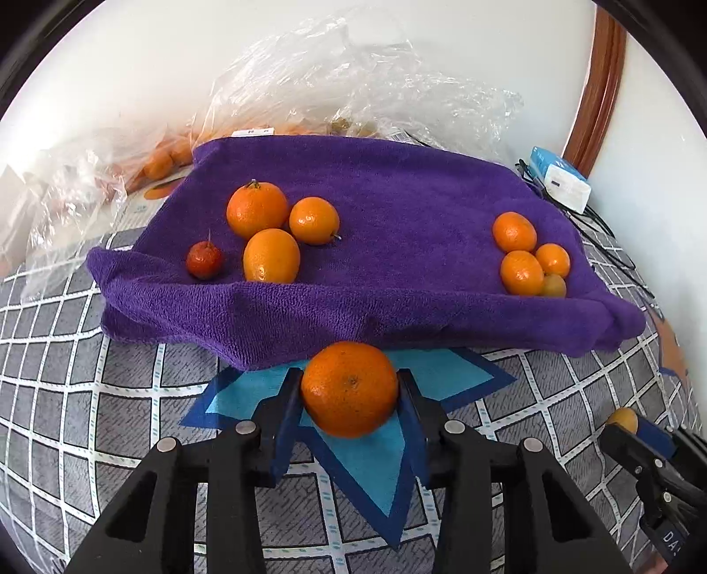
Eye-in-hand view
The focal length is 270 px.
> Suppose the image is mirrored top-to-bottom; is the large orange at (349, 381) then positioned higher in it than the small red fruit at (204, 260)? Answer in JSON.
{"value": "yes"}
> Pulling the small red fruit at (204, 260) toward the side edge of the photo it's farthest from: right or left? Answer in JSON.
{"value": "right"}
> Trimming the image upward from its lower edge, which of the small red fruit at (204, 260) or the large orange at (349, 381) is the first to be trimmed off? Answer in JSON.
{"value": "the large orange"}
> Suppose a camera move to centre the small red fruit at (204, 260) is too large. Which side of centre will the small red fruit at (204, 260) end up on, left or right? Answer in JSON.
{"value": "right"}
